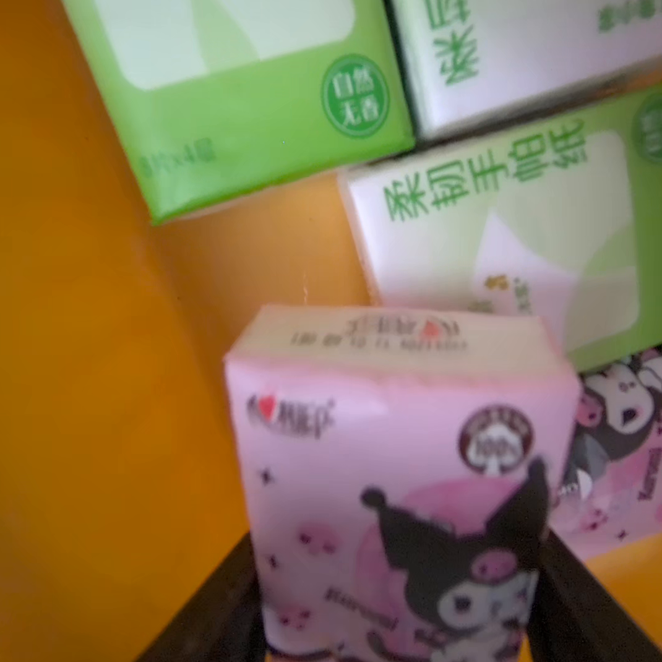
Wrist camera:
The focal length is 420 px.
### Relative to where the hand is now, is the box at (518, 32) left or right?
right

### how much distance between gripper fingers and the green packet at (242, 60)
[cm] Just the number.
10.0

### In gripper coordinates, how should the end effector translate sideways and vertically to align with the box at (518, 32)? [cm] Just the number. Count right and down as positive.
[2.3, -9.9]

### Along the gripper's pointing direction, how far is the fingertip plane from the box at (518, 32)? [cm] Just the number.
2.8

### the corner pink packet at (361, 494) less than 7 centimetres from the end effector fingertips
yes

